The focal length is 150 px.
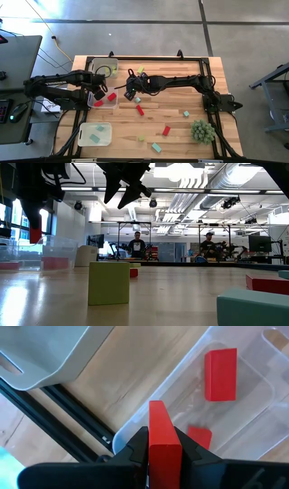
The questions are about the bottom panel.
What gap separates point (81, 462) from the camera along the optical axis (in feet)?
0.766

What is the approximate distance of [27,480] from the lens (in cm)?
3.5

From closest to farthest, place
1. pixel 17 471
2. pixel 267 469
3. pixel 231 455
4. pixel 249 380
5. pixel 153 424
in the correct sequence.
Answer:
1. pixel 267 469
2. pixel 153 424
3. pixel 249 380
4. pixel 231 455
5. pixel 17 471

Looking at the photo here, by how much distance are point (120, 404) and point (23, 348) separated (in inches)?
6.90

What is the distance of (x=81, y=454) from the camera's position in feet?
0.759

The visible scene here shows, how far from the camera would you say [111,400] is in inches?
8.98

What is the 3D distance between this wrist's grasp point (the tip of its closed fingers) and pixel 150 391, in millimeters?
116

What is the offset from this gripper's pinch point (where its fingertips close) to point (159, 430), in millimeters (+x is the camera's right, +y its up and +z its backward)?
(-2, 7, 28)

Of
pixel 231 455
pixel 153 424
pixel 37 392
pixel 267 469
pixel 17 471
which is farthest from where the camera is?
pixel 17 471

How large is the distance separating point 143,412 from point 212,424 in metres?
0.101

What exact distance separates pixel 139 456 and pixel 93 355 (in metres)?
0.202

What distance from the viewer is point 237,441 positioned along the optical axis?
210 millimetres

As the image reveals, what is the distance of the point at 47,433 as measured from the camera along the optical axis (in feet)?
0.777

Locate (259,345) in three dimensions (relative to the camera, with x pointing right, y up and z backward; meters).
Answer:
(0.146, 0.080, -0.185)

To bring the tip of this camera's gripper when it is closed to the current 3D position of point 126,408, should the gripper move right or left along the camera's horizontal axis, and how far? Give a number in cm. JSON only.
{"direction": "left", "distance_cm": 3.8}

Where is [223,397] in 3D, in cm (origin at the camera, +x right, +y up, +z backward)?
(9.3, 1.3, -17.3)

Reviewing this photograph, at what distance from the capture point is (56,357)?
22.6 cm

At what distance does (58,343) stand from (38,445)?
7.25 inches

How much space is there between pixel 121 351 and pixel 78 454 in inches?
6.78

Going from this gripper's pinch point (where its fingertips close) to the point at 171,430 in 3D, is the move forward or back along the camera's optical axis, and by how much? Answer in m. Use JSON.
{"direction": "back", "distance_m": 0.028}

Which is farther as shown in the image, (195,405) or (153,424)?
(195,405)

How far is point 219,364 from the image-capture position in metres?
0.170

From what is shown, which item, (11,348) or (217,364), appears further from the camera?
(11,348)

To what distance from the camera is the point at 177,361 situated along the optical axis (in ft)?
0.668

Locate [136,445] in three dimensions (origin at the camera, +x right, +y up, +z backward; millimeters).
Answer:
(-5, -18, -74)

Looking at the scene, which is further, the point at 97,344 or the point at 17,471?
the point at 17,471

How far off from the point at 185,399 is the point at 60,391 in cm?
19.1
